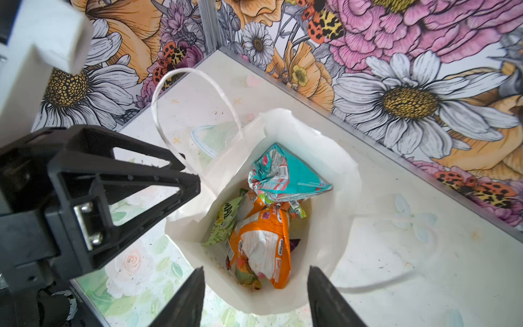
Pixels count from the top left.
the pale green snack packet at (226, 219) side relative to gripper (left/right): Left
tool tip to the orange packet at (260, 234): 17 centimeters
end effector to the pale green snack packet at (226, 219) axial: 18 centimeters
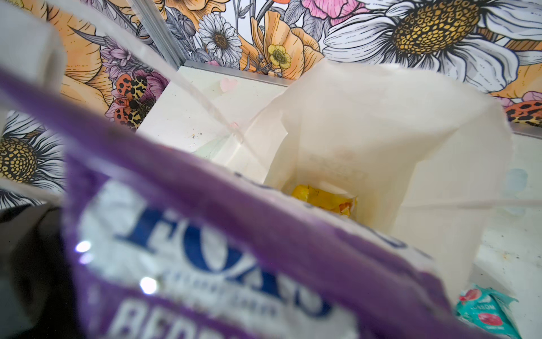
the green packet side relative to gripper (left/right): Right
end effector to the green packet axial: 7 centimeters
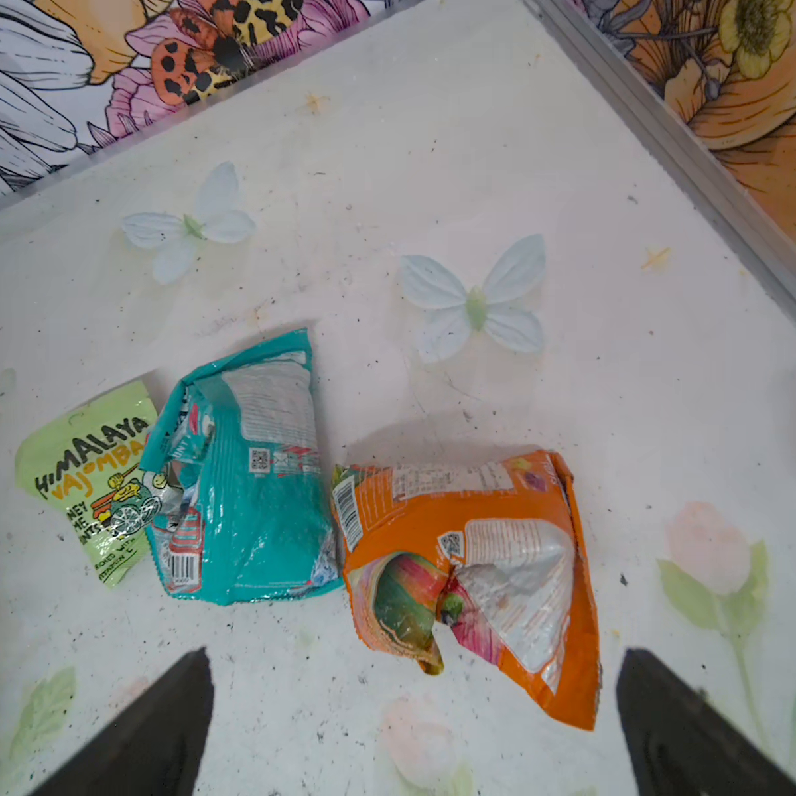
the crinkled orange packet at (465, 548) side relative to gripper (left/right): Right
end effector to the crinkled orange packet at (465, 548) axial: 8 centimeters
